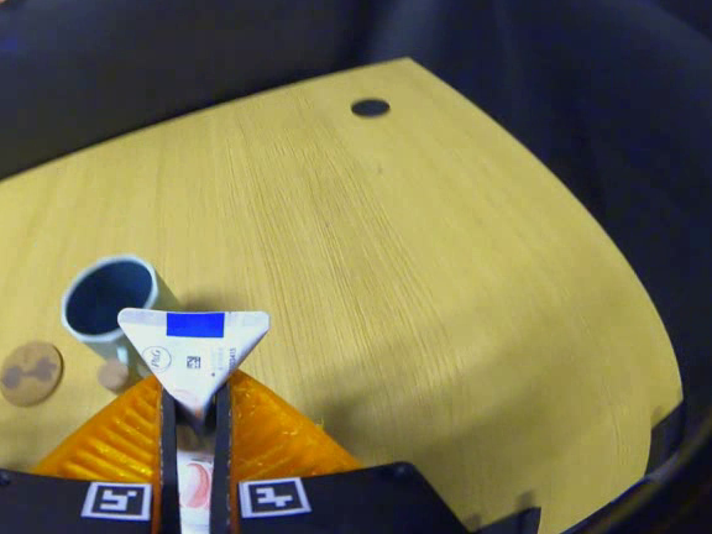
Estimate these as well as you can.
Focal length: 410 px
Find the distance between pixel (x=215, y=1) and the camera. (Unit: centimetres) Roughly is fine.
42 centimetres
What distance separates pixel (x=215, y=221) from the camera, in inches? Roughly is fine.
15 inches
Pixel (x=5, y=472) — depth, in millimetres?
50 millimetres
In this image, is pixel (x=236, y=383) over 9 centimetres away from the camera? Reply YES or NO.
YES
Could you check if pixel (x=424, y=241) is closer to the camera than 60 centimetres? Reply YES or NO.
YES
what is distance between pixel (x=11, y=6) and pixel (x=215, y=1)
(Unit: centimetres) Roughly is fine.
31 centimetres
